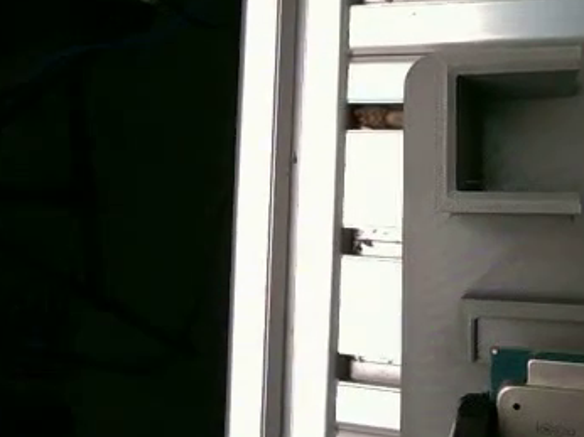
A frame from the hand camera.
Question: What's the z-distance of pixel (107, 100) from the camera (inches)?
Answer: Approximately 40.3 in.

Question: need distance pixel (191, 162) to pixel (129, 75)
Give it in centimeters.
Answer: Approximately 17.3 cm.

